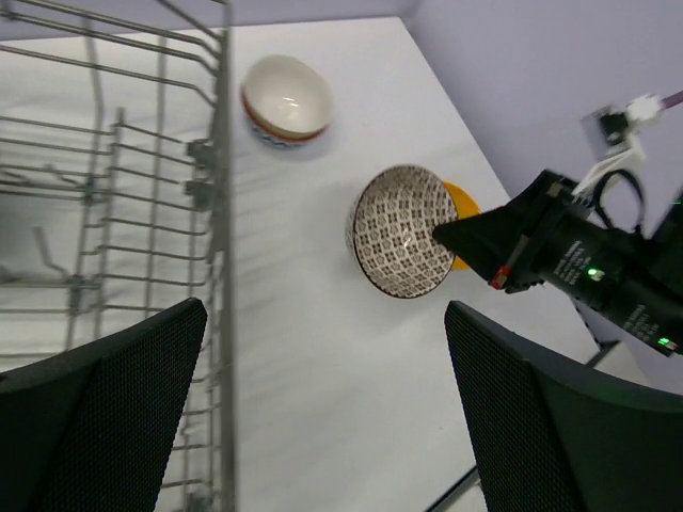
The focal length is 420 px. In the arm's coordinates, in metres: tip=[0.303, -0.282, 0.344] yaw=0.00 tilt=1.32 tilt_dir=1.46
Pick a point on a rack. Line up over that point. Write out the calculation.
Rack: at (114, 152)
Spot straight below the gripper: (206, 391)
Error right in the image ≈ -0.134 m
Error up in the image ≈ 0.243 m
Image right, in the arm's axes = (cos(yaw), sin(yaw)) = (cos(0.00), sin(0.00)) = (1.000, 0.000)
Image up, in the arm's axes = (-sin(yaw), cos(yaw)) = (0.000, 1.000)
Move = error right × image right + error up × image up = -0.134 × (1.000, 0.000) + 0.243 × (0.000, 1.000) = (-0.134, 0.243) m
New position = tip + move = (0.303, -0.282) + (-0.134, 0.243) = (0.169, -0.039) m
Length of the move = √((-0.134)² + 0.243²) = 0.277 m
Already lined up (within 0.02 m)? 0.277 ≥ 0.02, so no
